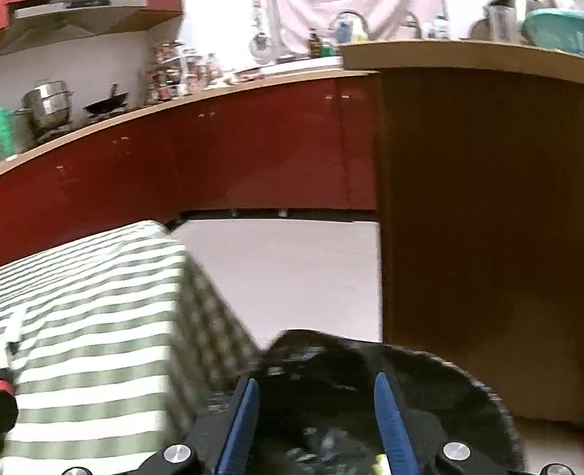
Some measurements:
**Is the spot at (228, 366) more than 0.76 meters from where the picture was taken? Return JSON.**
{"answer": false}

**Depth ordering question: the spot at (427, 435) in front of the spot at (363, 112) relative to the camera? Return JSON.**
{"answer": true}

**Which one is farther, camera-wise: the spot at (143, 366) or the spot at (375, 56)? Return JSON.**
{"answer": "spot at (375, 56)"}

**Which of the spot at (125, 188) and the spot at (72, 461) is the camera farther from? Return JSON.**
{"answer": "spot at (125, 188)"}

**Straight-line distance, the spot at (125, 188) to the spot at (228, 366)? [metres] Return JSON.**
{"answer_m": 1.555}

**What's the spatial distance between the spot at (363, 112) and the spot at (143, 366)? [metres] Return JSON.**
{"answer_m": 1.500}

